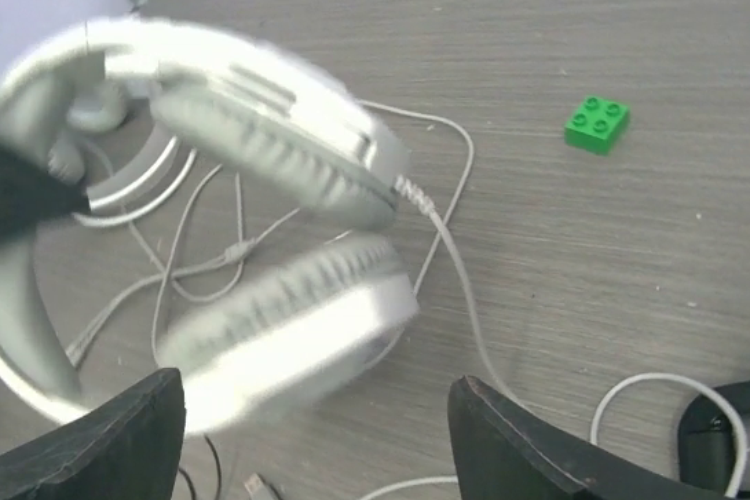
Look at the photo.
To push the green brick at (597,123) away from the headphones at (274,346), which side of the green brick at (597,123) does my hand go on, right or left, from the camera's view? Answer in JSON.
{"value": "left"}
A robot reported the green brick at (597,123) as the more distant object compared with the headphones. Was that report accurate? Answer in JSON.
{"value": "yes"}
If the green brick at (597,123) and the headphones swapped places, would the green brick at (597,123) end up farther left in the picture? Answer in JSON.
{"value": "yes"}
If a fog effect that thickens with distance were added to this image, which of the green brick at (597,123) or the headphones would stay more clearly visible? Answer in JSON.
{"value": "the headphones"}
